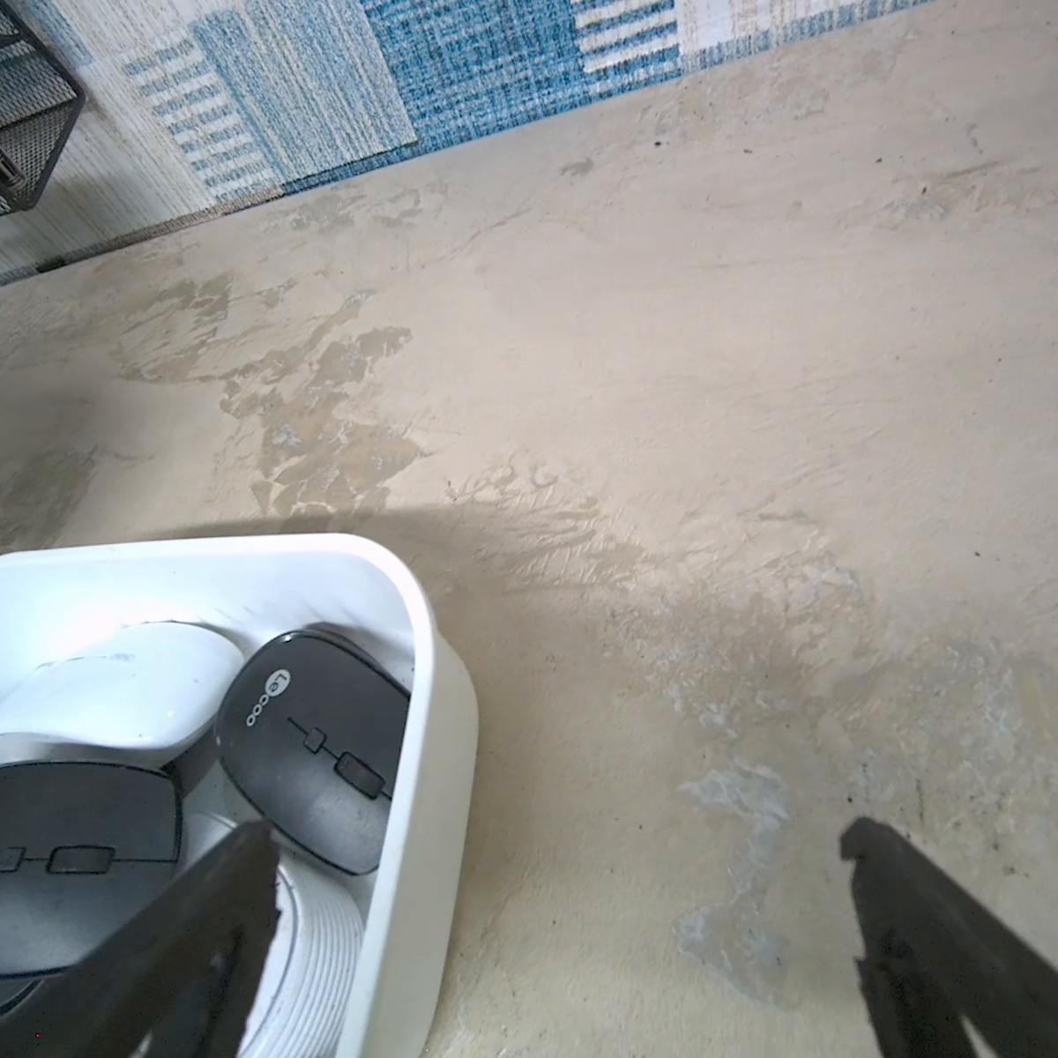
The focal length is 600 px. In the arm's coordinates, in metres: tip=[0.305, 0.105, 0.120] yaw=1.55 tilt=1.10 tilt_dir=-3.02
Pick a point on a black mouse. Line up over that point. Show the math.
Black mouse: pixel (33, 853)
Going straight down, the gripper lands at: (660, 914)
Error right in the image ≈ -0.184 m
Error up in the image ≈ 0.013 m
Image right, in the arm's axes = (cos(yaw), sin(yaw)) = (cos(1.55), sin(1.55)) = (0.021, 1.000)
Image up, in the arm's axes = (-sin(yaw), cos(yaw)) = (-1.000, 0.021)
Move = error right · image right + error up · image up = -0.184 · (0.021, 1.000) + 0.013 · (-1.000, 0.021) = (-0.017, -0.184) m
Target = tip + move = (0.305, 0.105) + (-0.017, -0.184) = (0.288, -0.079) m
Length of the move = √((-0.017)² + (-0.184)²) = 0.185 m
Already lined up (within 0.02 m)? 0.185 ≥ 0.02, so no
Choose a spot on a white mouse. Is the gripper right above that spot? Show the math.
White mouse: pixel (133, 696)
Going straight down, the gripper lands at: (660, 914)
Error right in the image ≈ -0.189 m
Error up in the image ≈ 0.065 m
Image right, in the arm's axes = (cos(yaw), sin(yaw)) = (cos(1.55), sin(1.55)) = (0.021, 1.000)
Image up, in the arm's axes = (-sin(yaw), cos(yaw)) = (-1.000, 0.021)
Move = error right · image right + error up · image up = -0.189 · (0.021, 1.000) + 0.065 · (-1.000, 0.021) = (-0.069, -0.188) m
Target = tip + move = (0.305, 0.105) + (-0.069, -0.188) = (0.236, -0.083) m
Length of the move = √((-0.069)² + (-0.188)²) = 0.200 m
Lined up (within 0.02 m)? 0.200 ≥ 0.02, so no
